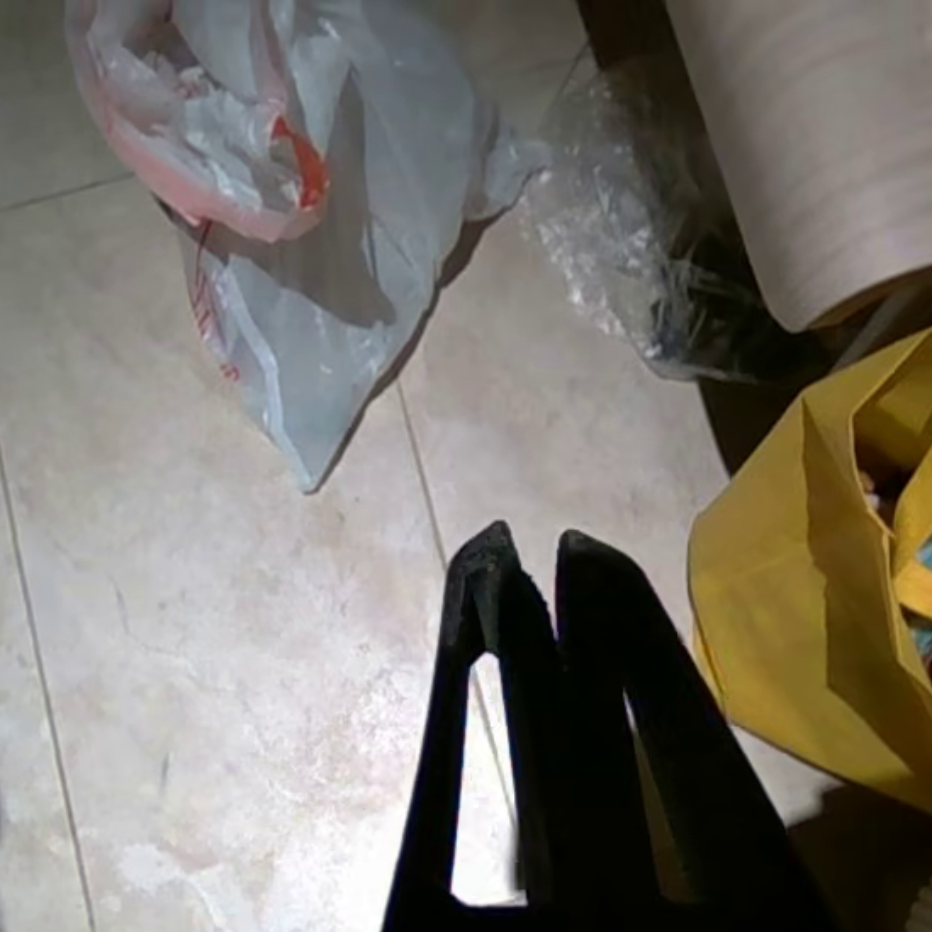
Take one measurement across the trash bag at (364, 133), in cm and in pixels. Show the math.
Physical size ≈ 23.4 cm
Edge pixels: (183, 246), (464, 71)
Apparent size = √((464 − 183)² + (246 − 71)²) = 331 px
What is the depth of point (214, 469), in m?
0.813
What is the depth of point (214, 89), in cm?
67.5
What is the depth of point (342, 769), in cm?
77.6
